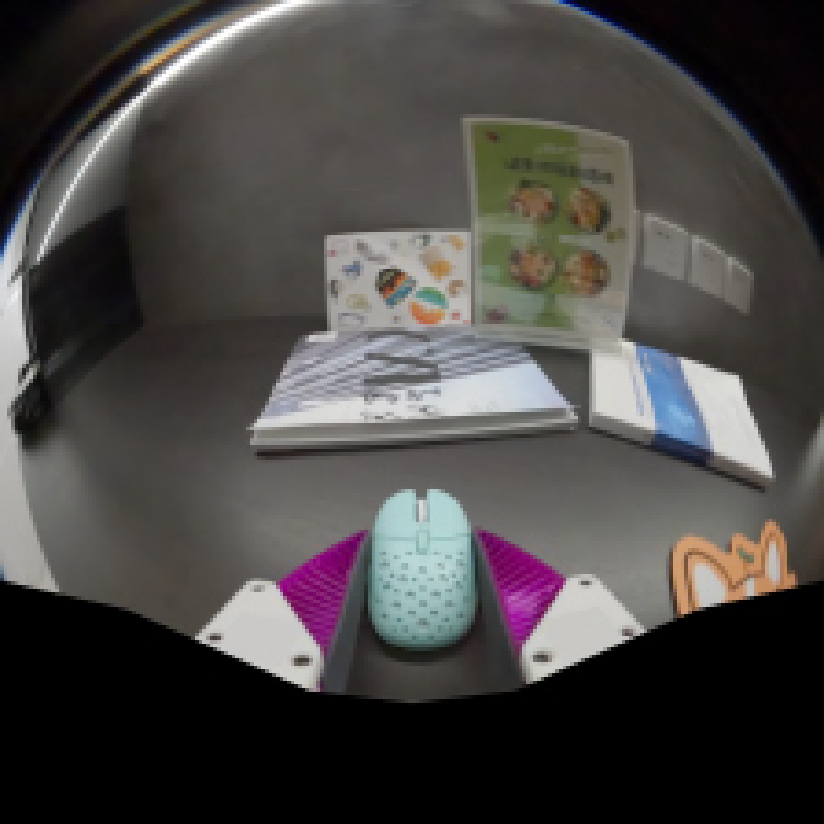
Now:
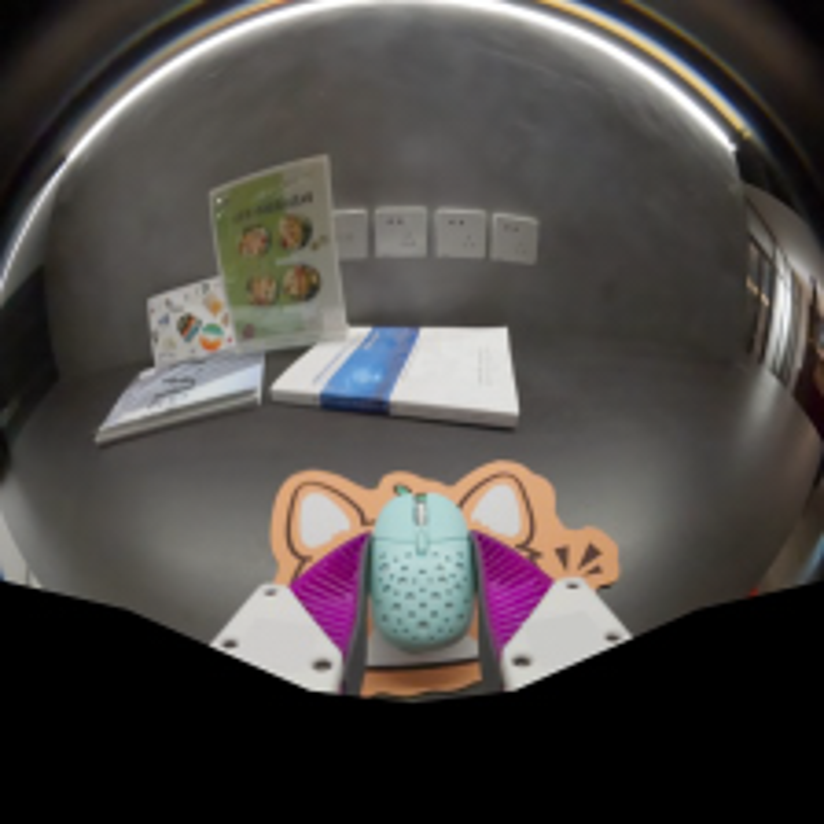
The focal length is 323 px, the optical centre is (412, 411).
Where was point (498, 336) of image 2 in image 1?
[734, 384]
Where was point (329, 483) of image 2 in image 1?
[707, 553]
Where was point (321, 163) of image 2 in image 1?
[622, 146]
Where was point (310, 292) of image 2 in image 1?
[594, 288]
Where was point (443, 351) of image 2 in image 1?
[710, 393]
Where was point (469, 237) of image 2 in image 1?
[713, 274]
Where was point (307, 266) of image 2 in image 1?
[597, 257]
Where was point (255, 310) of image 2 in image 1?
[517, 290]
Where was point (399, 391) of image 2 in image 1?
[714, 442]
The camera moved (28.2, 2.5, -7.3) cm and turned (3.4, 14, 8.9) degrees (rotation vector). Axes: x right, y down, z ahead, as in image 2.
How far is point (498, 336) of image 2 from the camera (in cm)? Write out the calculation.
In image 1: (734, 384)
Lens distortion: too large to triangulate
Depth by eye ≈ 48.9 cm
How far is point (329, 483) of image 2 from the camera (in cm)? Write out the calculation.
In image 1: (707, 553)
Lens distortion: too large to triangulate
Depth by eye ≈ 27.3 cm
